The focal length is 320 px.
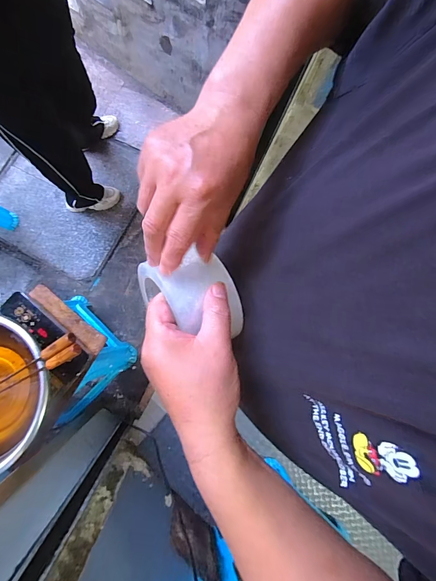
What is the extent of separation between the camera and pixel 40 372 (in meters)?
0.737

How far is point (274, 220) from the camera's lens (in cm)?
29.3

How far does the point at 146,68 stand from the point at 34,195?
2.662 feet

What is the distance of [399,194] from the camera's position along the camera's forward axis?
0.197 m

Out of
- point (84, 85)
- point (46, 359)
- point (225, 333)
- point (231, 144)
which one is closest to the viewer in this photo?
point (231, 144)

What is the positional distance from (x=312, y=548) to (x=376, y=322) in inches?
6.52

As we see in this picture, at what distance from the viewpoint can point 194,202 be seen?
0.228 meters

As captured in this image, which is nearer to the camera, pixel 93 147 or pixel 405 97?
pixel 405 97

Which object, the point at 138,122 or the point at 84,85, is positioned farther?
the point at 138,122

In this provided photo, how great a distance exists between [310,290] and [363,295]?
4.1 cm

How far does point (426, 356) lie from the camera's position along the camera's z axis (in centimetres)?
19.2

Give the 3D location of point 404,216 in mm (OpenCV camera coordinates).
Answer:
(106, -46, 194)

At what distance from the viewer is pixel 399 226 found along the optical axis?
0.643 feet

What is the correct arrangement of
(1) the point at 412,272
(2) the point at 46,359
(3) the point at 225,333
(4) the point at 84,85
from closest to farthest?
(1) the point at 412,272
(3) the point at 225,333
(2) the point at 46,359
(4) the point at 84,85

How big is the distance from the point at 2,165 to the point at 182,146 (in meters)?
1.666

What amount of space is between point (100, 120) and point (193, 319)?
148.0cm

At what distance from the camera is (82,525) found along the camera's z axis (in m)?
0.761

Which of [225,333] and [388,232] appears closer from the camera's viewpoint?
[388,232]

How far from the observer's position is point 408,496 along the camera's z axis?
0.723ft

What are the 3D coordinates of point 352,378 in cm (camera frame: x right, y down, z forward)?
(8.4, 5.2, 22.9)

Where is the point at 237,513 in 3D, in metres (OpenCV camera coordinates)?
(0.010, 0.153, 0.258)

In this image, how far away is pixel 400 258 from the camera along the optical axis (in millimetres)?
198

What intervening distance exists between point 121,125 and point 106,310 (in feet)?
3.015
